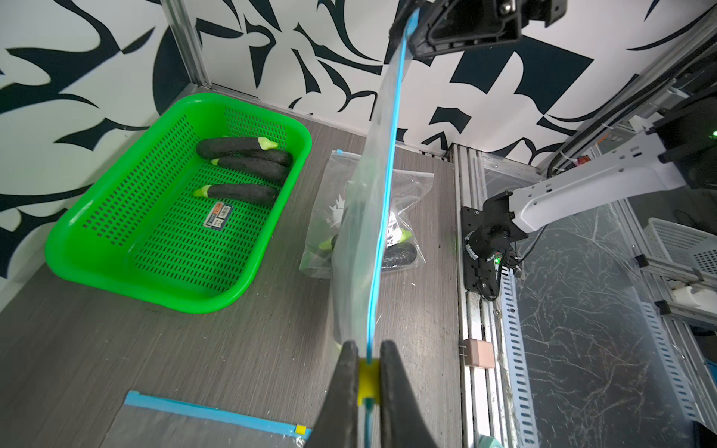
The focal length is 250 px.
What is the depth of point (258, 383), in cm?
37.3
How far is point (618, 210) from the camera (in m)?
0.750
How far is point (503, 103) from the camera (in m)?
0.621
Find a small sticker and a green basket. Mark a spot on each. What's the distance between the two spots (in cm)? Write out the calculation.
Small sticker: at (217, 217), depth ≈ 47.3 cm
Green basket: at (130, 243), depth ≈ 41.3 cm
Gap in the image plane ≈ 11.6 cm
Depth gap = 47.3 - 41.3 = 6.0 cm
Total distance = sqrt(gap in the image plane^2 + depth gap^2) = sqrt(11.6^2 + 6.0^2) = 13.1 cm
